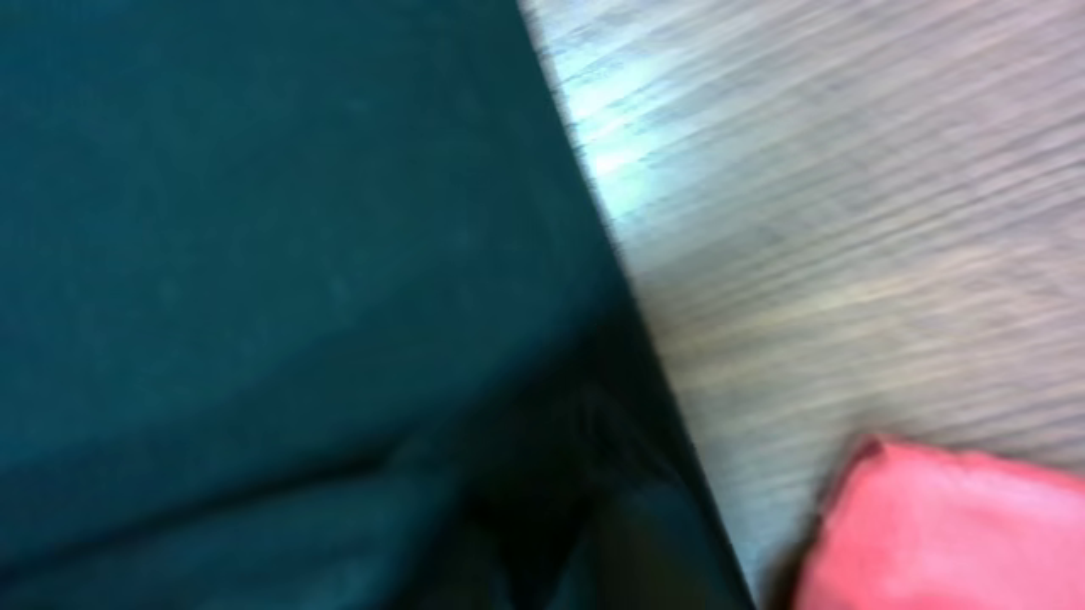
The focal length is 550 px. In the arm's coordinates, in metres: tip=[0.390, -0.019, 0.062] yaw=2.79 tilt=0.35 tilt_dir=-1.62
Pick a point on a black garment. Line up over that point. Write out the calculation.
Black garment: pixel (307, 260)
Where the gripper would land: (563, 398)
Gap right in the image: about -0.081 m
Gap up in the image: about 0.041 m
Image right, in the arm's axes = (cos(yaw), sin(yaw)) = (cos(2.79), sin(2.79)) = (-0.939, 0.344)
Image up, in the arm's axes = (-sin(yaw), cos(yaw)) = (-0.344, -0.939)
Move = gap right * image right + gap up * image up = -0.081 * (-0.939, 0.344) + 0.041 * (-0.344, -0.939) = (0.062, -0.066) m
New position = tip + move = (0.390, -0.019) + (0.062, -0.066) = (0.452, -0.085) m
Length of the move = sqrt(0.062^2 + (-0.066)^2) = 0.091 m
Lined up to begin with (within 0.02 m)? 0.091 >= 0.02, so no
